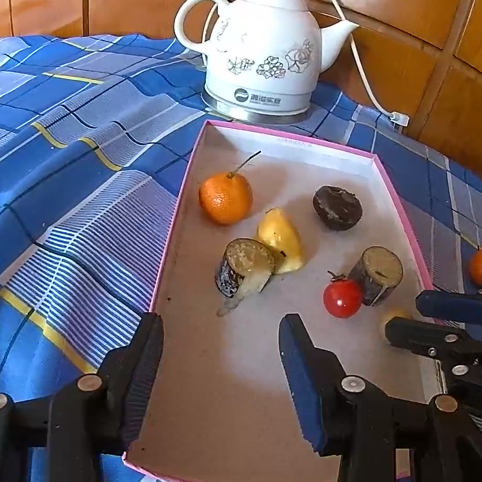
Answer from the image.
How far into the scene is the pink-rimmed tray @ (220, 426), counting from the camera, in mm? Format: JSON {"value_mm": 151}
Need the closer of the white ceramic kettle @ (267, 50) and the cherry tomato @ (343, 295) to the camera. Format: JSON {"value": "cherry tomato"}
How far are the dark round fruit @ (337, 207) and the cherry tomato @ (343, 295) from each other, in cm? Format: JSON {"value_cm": 8.8}
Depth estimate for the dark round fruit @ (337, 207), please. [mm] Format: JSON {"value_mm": 253}
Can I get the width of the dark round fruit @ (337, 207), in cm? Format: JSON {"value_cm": 4.3}
